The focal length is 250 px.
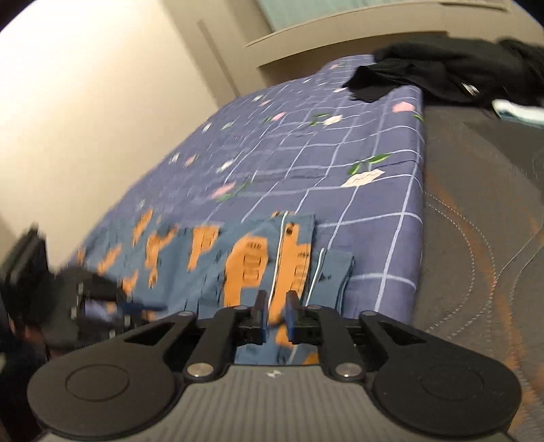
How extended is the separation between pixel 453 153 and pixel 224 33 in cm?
185.5

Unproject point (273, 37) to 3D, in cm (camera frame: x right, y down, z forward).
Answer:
(-1.1, -134.3, 131.5)

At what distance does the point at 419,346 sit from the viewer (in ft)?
0.199

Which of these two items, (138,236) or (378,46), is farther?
(378,46)

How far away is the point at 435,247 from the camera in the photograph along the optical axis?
0.749 ft

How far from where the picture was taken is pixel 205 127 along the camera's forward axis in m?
1.000

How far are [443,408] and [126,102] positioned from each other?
192.7 cm

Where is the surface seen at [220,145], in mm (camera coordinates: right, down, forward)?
(-161, -265, 690)

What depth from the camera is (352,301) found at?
181 mm

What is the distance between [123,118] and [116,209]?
1.070 metres

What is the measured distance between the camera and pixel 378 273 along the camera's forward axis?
0.605ft

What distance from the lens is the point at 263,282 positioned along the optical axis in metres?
0.237

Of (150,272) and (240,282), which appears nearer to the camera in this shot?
(240,282)

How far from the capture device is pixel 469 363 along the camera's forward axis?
0.156 feet

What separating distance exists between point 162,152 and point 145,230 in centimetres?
143.7

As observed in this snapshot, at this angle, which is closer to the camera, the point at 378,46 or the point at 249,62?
the point at 378,46

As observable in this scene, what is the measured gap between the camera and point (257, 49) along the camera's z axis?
1425 millimetres
